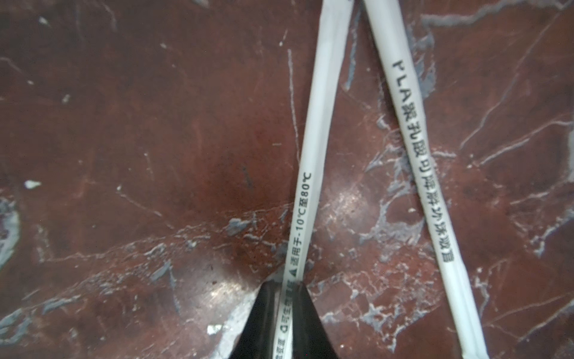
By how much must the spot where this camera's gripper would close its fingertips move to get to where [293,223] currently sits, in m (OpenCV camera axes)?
(0.005, -0.031, -0.003)

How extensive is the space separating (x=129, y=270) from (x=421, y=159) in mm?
142

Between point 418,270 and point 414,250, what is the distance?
0.011m

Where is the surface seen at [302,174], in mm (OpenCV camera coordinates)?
(9, -1, 87)

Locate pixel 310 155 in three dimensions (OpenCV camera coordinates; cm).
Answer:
(1.2, -0.8, 8.6)

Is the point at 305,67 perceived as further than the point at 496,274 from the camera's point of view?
No

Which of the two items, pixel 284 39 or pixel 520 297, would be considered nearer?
pixel 284 39

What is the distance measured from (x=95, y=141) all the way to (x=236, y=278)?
0.082 meters

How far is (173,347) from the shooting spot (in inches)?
4.08

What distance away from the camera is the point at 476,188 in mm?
98

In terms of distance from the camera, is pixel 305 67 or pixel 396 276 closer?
pixel 305 67

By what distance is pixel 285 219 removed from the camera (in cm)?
9.4

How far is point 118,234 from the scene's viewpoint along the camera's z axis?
0.297 ft

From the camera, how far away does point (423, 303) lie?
108mm

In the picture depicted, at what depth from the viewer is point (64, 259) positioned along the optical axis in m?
0.091

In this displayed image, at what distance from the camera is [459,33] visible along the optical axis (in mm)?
84

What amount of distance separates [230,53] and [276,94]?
0.075 ft

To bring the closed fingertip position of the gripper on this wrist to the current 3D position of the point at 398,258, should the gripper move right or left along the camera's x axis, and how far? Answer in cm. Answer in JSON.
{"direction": "right", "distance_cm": 5.8}

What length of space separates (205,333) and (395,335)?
0.103 m

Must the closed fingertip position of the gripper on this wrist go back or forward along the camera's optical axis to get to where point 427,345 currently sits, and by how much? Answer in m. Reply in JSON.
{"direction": "forward", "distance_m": 0.019}

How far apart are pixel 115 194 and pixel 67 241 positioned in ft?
0.103

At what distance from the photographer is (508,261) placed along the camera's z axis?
107 mm

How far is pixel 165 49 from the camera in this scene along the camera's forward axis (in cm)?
7.8

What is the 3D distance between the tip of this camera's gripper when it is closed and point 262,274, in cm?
1.2

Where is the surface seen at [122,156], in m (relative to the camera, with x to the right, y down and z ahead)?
(-0.067, -0.008, 0.084)
